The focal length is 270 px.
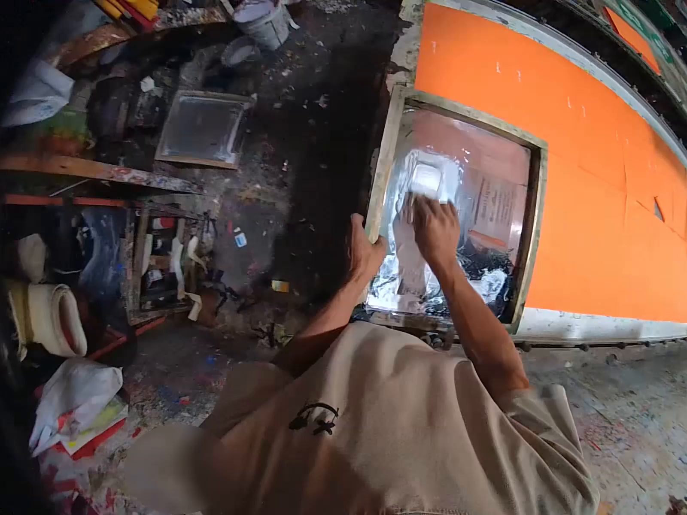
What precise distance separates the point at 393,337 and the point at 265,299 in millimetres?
1173

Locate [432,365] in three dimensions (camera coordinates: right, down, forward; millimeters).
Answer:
(119, 149, 327)

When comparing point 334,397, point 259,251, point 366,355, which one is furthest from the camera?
point 259,251

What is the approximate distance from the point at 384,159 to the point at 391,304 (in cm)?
33.2

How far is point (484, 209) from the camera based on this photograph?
0.590m

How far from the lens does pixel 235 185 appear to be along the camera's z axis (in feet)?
4.646

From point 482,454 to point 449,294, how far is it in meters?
0.321

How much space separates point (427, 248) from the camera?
49.8 centimetres

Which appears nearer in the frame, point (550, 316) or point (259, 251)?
point (550, 316)

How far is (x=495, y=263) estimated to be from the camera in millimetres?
607

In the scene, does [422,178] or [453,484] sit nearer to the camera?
[453,484]

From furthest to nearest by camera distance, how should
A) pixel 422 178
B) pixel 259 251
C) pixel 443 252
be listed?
pixel 259 251 > pixel 422 178 > pixel 443 252

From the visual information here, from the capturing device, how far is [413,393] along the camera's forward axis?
0.252 meters

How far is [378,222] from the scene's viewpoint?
556 mm

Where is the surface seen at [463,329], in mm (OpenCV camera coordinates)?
(206, 126, 410)

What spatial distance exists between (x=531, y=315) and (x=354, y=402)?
2.161 ft

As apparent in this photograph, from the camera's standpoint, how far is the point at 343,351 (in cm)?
35.1

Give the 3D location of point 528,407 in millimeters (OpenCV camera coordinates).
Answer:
(223, 188, 227)

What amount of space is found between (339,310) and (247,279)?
1.126 metres

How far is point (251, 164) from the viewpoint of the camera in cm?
140.1

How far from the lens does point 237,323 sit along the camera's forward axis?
139.5 cm

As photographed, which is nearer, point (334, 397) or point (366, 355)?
point (334, 397)

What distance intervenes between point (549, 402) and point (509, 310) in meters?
0.441
